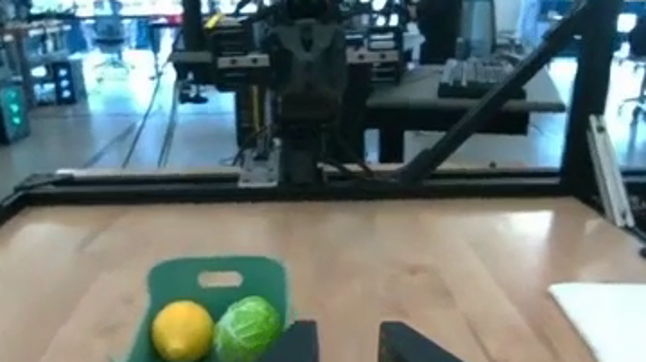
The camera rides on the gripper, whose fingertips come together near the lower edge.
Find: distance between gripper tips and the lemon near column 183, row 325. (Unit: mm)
I estimate 294 mm.
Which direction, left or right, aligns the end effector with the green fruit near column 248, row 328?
That's left.
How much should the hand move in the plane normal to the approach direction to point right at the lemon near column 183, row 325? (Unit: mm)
Move 88 mm left and 123 mm down.
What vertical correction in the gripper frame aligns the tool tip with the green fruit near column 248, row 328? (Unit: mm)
Move the gripper 121 mm down.
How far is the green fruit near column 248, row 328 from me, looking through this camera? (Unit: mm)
Roughly 379 mm.
